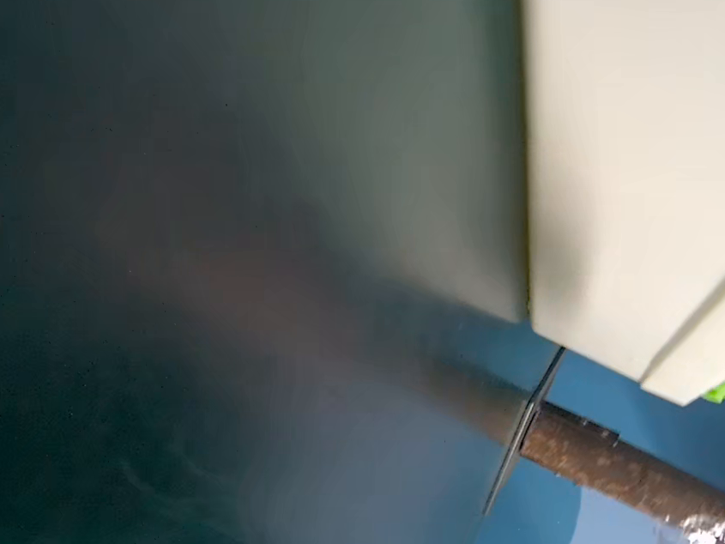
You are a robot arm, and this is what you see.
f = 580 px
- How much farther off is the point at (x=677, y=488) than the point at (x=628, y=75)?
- 43.1 cm
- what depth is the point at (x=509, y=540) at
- 64.5 cm
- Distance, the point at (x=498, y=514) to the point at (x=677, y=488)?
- 20.5 cm
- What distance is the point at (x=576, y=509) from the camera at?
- 64.1 cm
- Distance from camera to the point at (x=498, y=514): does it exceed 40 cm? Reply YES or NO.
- YES
